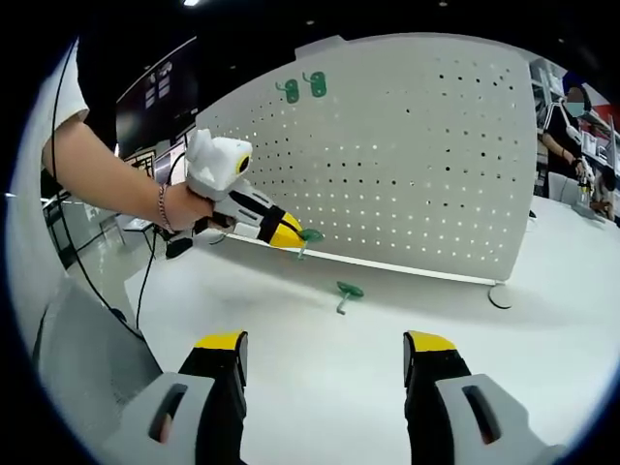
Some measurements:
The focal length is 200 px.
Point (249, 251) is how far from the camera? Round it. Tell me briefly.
Point (249, 251) lies at roughly 0.47 metres from the camera.
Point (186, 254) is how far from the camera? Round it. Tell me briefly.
Point (186, 254) lies at roughly 0.50 metres from the camera.
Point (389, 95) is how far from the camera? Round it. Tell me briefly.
Point (389, 95) lies at roughly 0.22 metres from the camera.
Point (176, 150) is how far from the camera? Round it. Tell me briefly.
Point (176, 150) lies at roughly 0.65 metres from the camera.
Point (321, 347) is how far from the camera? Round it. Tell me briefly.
Point (321, 347) lies at roughly 0.23 metres from the camera.
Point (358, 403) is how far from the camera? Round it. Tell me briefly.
Point (358, 403) lies at roughly 0.15 metres from the camera.
